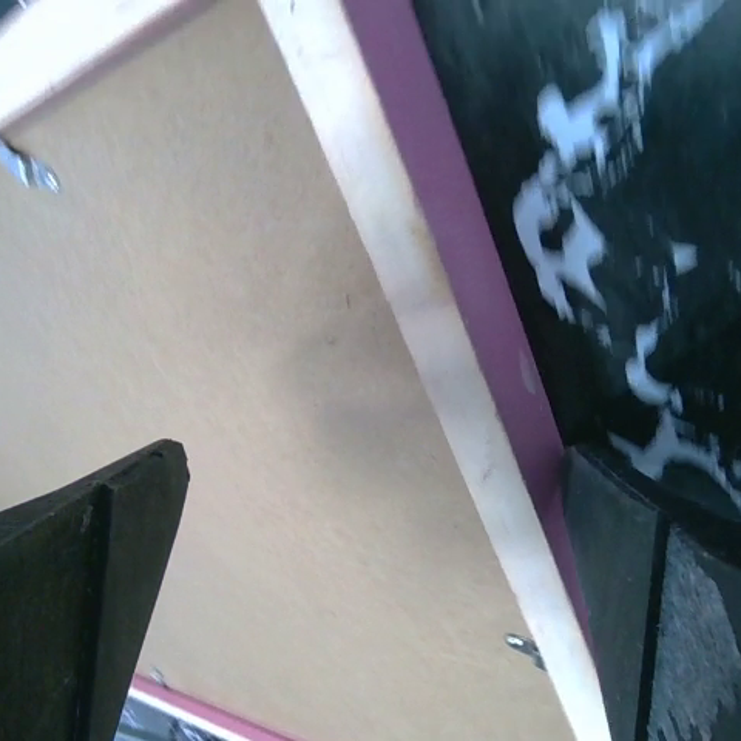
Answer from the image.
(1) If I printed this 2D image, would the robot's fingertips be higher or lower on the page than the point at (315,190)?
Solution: lower
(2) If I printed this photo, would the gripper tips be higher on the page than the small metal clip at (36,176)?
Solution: no
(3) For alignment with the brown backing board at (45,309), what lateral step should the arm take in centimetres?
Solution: 12.0 cm to the left
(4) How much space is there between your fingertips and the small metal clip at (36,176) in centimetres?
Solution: approx. 13.5 cm
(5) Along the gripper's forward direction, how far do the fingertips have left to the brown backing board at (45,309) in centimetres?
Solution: approx. 9.1 cm
